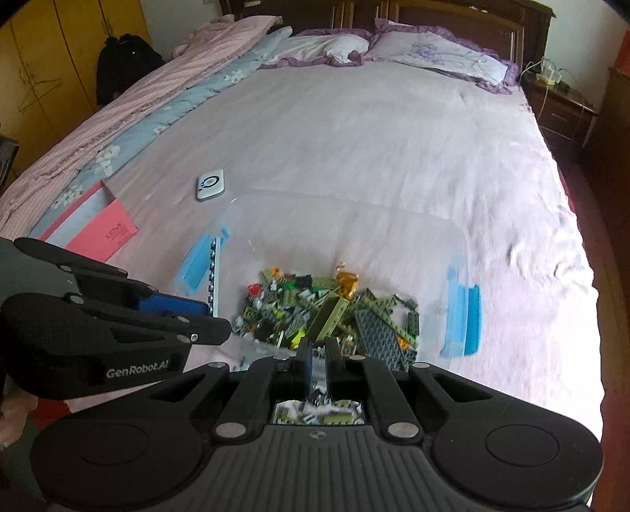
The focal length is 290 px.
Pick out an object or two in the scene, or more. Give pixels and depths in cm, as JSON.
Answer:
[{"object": "olive green brick", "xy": [327, 317], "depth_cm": 15.6}, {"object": "pink box", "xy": [100, 227], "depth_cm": 46.4}]

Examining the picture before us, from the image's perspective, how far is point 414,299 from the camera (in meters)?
0.406

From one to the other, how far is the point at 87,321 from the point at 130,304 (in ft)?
0.300

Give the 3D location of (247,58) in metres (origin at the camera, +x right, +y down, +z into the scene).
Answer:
(-0.362, -1.099, 1.169)

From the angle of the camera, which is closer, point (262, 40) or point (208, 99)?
point (208, 99)

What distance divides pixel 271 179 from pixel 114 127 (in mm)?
688

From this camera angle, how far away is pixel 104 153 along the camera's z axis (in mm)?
733

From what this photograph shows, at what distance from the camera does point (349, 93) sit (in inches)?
34.01

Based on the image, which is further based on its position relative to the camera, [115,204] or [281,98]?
[281,98]

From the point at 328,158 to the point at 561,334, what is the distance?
58.4 centimetres

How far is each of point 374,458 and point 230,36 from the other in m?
1.753

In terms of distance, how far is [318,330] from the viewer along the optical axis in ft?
0.504

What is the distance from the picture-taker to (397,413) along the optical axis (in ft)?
0.204

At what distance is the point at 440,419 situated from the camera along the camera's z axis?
6.2 centimetres

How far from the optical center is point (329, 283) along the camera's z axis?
0.422 m

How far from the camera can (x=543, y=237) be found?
17.88 inches

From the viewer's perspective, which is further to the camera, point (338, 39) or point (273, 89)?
point (338, 39)

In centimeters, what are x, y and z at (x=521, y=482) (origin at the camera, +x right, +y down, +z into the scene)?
(3.7, 3.8, 3.3)
